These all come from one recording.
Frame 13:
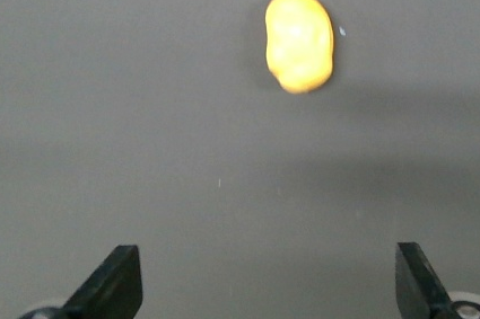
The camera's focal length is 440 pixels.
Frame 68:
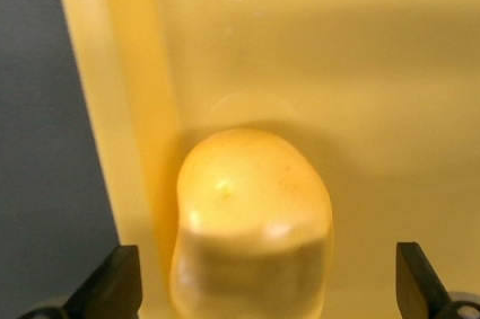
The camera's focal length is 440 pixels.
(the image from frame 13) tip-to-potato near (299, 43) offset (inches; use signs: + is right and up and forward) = 0.5, 3.9, 9.5
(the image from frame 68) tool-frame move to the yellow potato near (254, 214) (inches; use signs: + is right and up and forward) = -0.2, 1.0, -0.2
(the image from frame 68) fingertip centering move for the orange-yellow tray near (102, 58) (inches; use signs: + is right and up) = -2.3, 3.2
